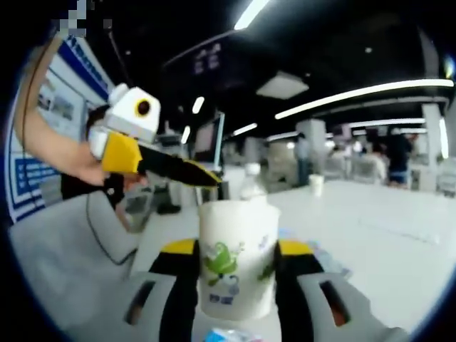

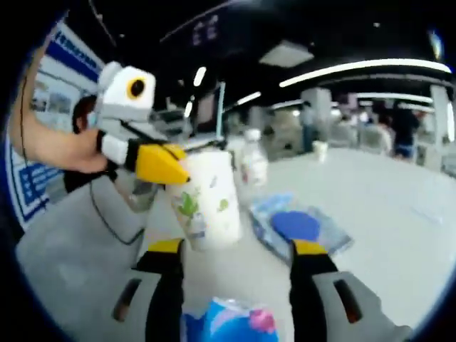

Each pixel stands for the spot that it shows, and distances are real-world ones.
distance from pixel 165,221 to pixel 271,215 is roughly 25.5 cm
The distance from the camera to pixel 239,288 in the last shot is 15.7 cm.
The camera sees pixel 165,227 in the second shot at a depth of 30.9 cm.
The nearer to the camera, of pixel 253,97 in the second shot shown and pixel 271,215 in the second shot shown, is pixel 271,215 in the second shot shown.
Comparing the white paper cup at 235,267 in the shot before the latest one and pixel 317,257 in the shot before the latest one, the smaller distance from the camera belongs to the white paper cup at 235,267 in the shot before the latest one.
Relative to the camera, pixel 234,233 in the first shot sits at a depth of 8.5 cm.
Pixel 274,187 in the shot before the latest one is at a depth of 374.1 cm.
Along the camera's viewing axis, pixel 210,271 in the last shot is 18.9 cm out.
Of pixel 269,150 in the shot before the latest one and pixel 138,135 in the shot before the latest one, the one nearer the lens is pixel 138,135 in the shot before the latest one.
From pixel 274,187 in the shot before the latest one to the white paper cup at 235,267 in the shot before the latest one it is 380.6 cm.
